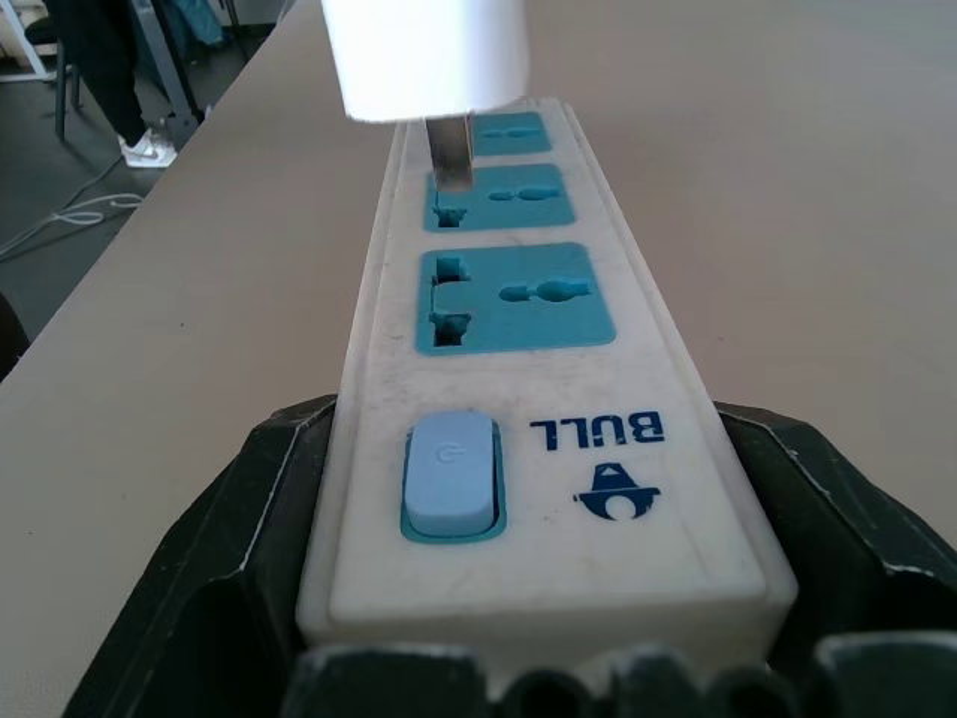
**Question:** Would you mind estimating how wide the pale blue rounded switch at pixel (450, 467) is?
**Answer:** 1.1 cm

